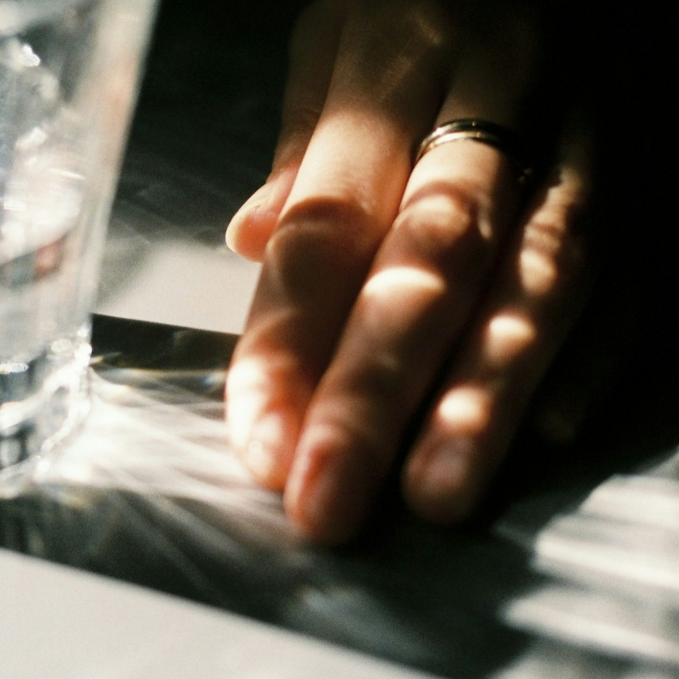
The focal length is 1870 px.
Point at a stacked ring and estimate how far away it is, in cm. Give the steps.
Pixel: (484, 136)
Endpoints: (432, 130), (530, 158)
Size in pixels = √((530 − 432)² + (158 − 130)²) = 102 px
Physical size ≈ 2.0 cm
Depth = focal length × physical size ÷ size in pixels = 1870 × 2.0 ÷ 102 = 36.7 cm
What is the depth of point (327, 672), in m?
0.278
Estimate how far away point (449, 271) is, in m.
0.336
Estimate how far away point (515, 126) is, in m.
0.372
